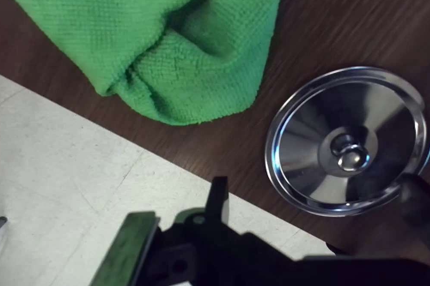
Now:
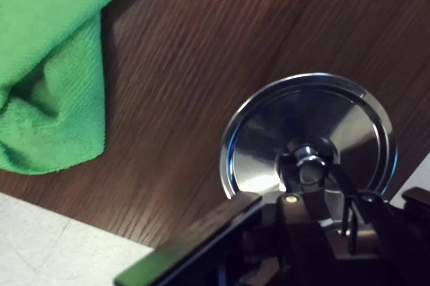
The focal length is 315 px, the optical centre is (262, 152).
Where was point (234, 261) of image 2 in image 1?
on the gripper
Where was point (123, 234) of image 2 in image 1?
[253, 200]
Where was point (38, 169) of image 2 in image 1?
[180, 119]
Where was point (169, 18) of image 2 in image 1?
out of view
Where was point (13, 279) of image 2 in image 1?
[78, 219]
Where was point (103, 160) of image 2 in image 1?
[248, 115]
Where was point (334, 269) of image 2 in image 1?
on the gripper
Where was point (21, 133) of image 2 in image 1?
[177, 75]
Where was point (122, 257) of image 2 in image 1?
[175, 209]
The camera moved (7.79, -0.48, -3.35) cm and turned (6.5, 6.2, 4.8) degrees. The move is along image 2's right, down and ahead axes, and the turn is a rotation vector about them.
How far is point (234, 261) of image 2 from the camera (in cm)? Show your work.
Match in image 1: it moves with the camera, so can't triangulate
Depth by eye ~ 10.0 cm
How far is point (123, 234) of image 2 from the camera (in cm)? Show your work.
Match in image 1: (253, 200)
Lens distortion: small
Corrected for the turn = (253, 200) rotated by (-6.5, -6.2, -4.8) degrees = (224, 240)
Shift in x = 224 - 123 = 101 px
Pixels from centre = 224 - 262 = -38 px
Depth = (focal length * move right - pixels from centre * move ahead) / shift = (315 * 7.79 - (-38) * (-3.35)) / 101 = (2453.85 - 127.3) / 101 = 2326.55 / 101 = 23.0 cm
